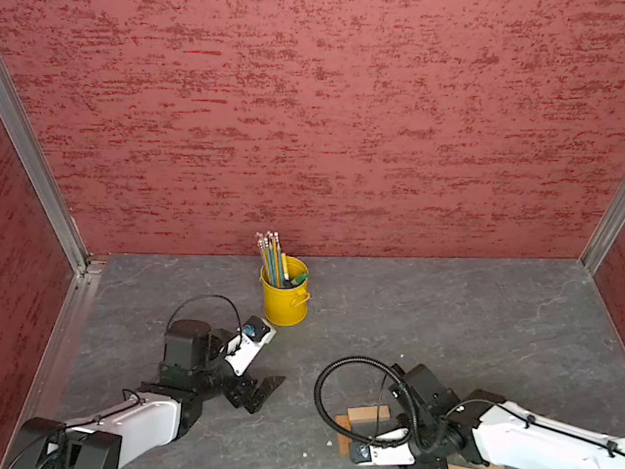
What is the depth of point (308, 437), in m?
0.958
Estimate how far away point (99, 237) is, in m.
1.234
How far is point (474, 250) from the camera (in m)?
1.253
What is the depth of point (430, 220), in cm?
117.5
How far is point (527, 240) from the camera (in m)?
1.221
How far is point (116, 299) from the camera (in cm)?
116.1
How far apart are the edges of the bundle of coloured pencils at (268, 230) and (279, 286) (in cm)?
11.3
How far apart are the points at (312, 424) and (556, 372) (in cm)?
49.5
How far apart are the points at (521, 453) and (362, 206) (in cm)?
69.0
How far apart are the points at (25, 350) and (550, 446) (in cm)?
95.7
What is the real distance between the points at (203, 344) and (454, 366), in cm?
53.3
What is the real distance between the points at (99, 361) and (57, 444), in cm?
57.5
